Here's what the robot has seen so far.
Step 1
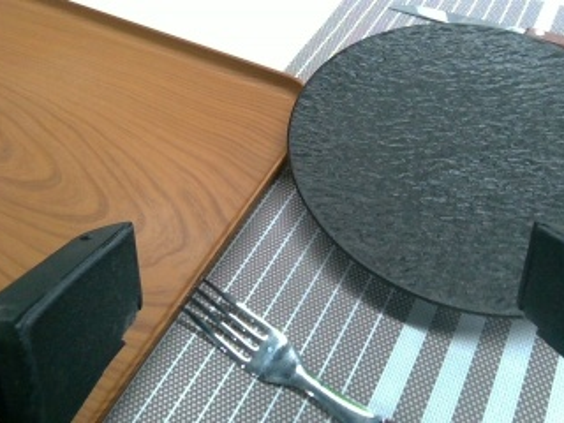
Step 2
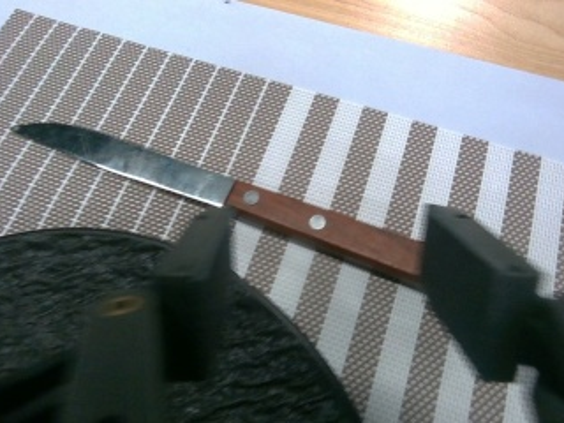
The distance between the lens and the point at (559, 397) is 5.7 cm.
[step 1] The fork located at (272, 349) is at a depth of 18.6 cm.
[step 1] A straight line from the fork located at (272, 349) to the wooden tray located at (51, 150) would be 20.2 cm long.
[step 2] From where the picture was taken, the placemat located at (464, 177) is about 15.9 cm away.
